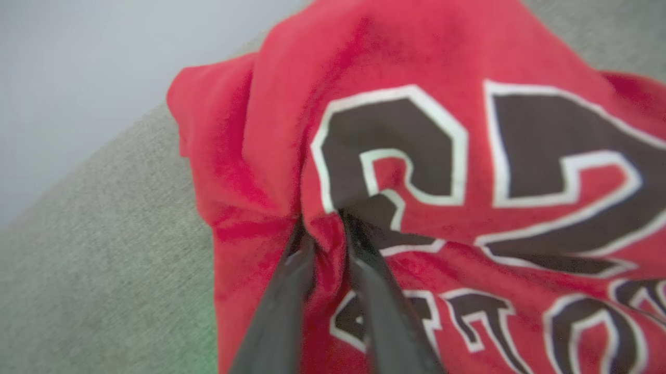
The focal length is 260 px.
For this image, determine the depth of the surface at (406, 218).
8.7 centimeters
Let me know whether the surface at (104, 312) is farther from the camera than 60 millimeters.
Yes
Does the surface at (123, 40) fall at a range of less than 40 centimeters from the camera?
Yes
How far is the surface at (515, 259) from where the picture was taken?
8.6 centimeters
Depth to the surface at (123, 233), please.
14.2 centimeters
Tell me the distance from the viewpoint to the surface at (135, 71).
22.2 centimeters
